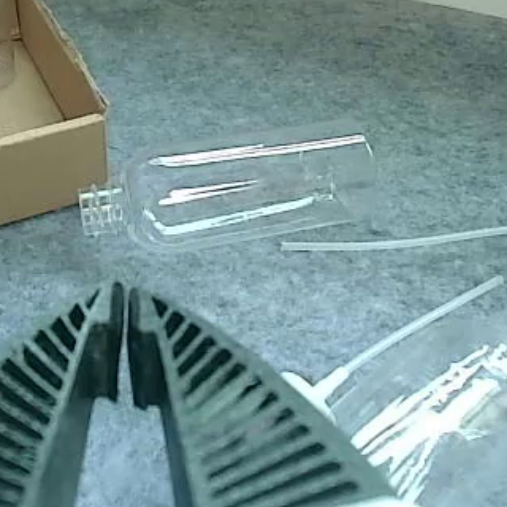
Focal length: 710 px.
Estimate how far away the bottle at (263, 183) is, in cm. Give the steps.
True size ≈ 13.2 cm
Edges: (80, 212), (375, 167)
Size in pixels = √((375 − 80)² + (212 − 167)²) = 298 px
Distance = focal length × true size / size in pixels = 710 × 13.2 / 298 = 31.4 cm
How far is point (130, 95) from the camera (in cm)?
36.0
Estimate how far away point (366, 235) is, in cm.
28.5
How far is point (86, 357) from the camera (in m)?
0.112
